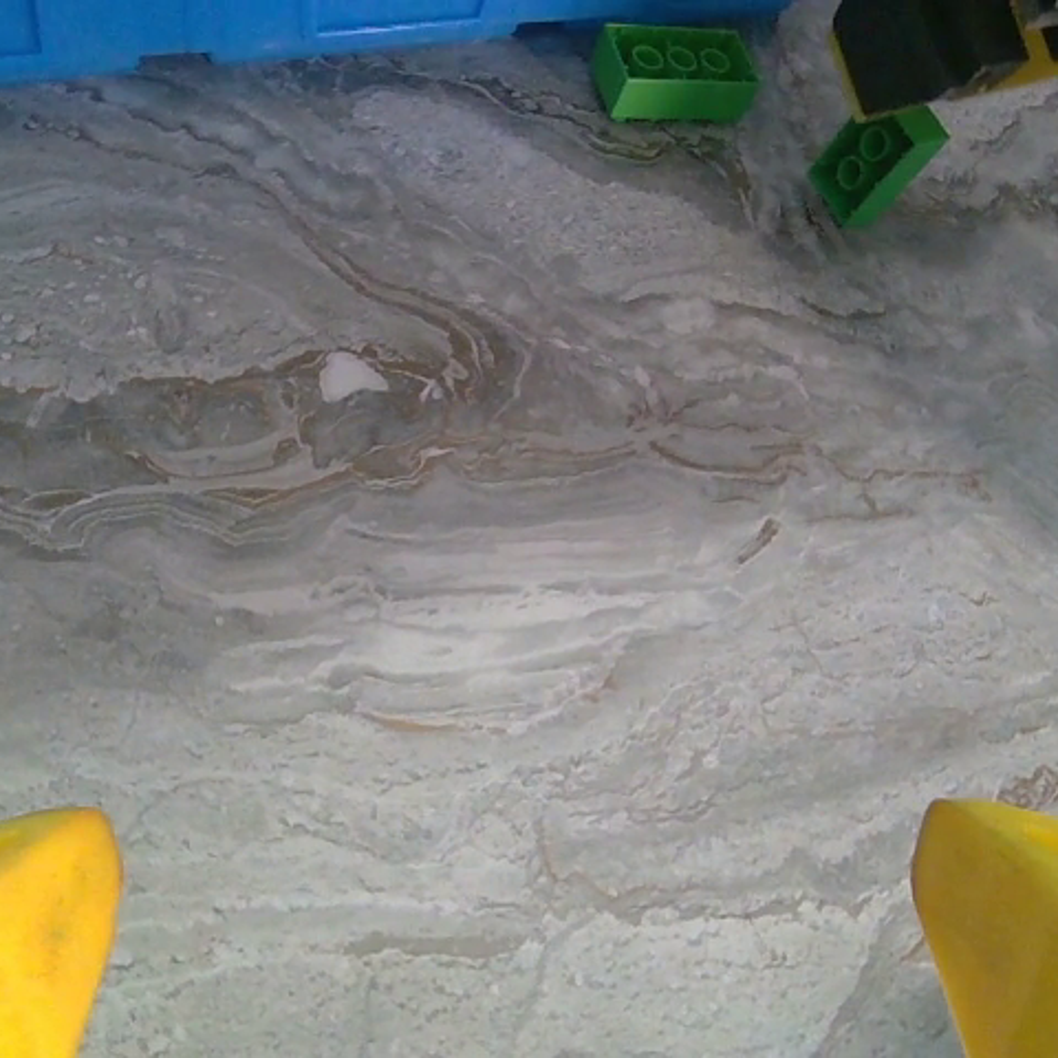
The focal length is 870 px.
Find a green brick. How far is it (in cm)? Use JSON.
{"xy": [653, 71], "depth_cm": 34.7}
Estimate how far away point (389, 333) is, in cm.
29.1
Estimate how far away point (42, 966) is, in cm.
8.0
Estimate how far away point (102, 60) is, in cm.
28.0
